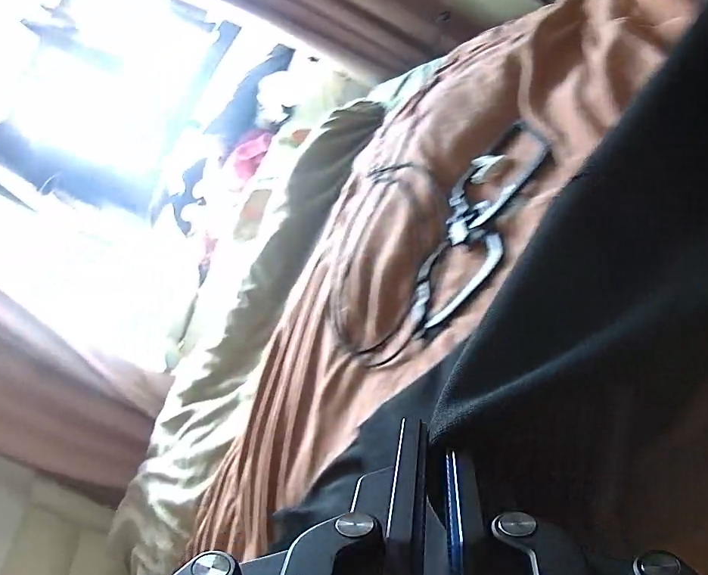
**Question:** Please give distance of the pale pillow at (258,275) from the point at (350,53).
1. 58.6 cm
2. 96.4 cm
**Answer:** 1

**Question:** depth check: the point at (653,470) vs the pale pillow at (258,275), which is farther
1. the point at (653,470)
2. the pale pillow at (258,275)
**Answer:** 2

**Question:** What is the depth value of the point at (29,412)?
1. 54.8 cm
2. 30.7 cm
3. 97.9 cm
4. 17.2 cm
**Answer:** 3

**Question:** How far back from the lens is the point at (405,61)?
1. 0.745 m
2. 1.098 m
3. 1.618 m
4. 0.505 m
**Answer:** 2

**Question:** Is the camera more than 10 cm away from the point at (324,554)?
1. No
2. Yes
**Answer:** 1

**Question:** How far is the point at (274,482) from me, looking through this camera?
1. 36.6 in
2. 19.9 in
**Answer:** 2

